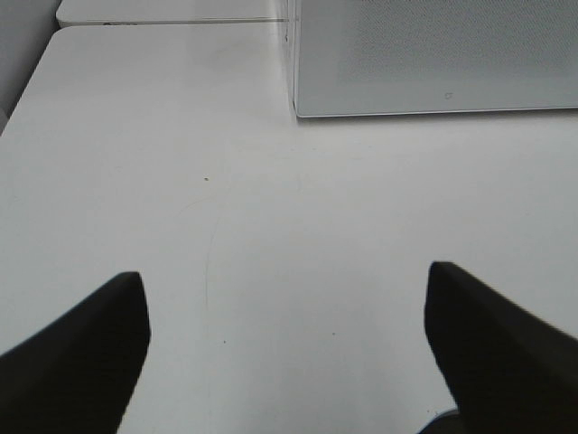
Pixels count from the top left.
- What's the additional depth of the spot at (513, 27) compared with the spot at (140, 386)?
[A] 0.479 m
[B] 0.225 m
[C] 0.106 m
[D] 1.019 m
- [C] 0.106 m
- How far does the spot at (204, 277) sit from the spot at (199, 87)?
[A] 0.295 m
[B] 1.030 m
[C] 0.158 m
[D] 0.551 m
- [A] 0.295 m
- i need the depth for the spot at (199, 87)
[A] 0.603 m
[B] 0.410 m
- [A] 0.603 m
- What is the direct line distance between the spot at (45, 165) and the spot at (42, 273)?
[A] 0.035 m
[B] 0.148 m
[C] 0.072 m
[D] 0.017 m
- [B] 0.148 m
